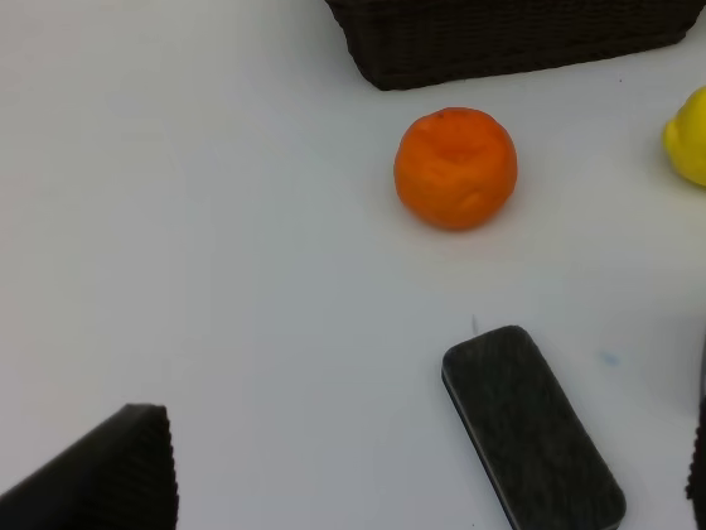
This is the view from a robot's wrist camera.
If you faced the camera, which of your ears, right or left, would be nearer to the eraser? left
Rotating the picture 90 degrees counterclockwise, which would sit farther left, the orange seen at (455, 169) or the eraser? the orange
In standard image coordinates, is the x value of the eraser greater than half the image width? yes
If a level laser beam moves upward across the image from its bottom, which of the eraser or the orange seen at (455, 169) does it cross first? the eraser
